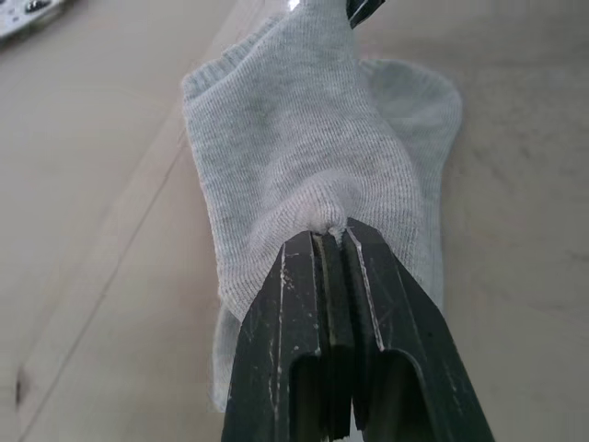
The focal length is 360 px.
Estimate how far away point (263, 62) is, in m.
0.15
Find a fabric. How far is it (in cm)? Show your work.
Location: (311, 137)
Endpoints: (208, 210), (439, 187)
Apparent span = √((439 - 208)² + (210 - 187)²) = 232 px
Real span ≈ 9.3 cm
Depth = focal length · real span / apparent span = 360 · 9.3 / 232 = 14.4 cm
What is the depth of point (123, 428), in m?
0.13
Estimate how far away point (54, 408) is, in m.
0.14
